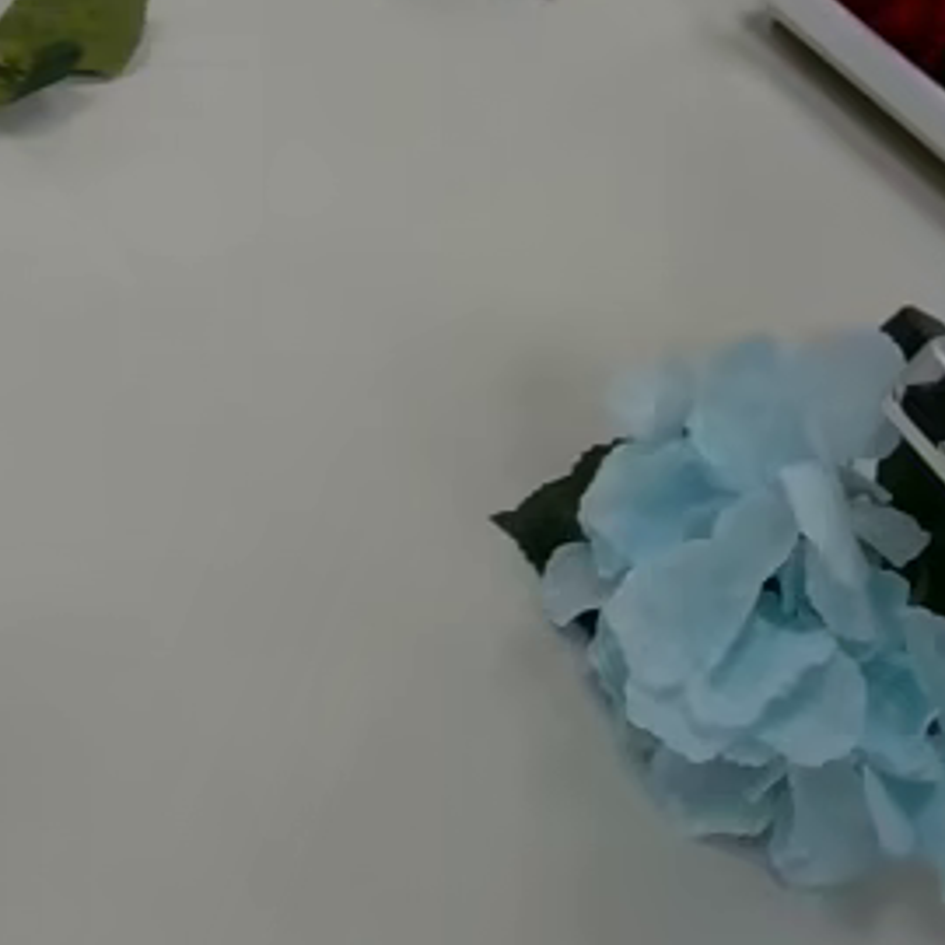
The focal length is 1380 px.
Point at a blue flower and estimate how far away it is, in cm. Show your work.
Pixel: (740, 593)
Endpoints: (665, 366), (915, 856)
Size in pixels = √((915 − 665)² + (856 − 366)²) = 550 px
Real size ≈ 16.5 cm
Distance = focal length × real size / size in pixels = 1380 × 16.5 / 550 = 41.4 cm
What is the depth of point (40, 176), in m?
0.45
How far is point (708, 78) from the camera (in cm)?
70.8
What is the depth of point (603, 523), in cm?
42.3
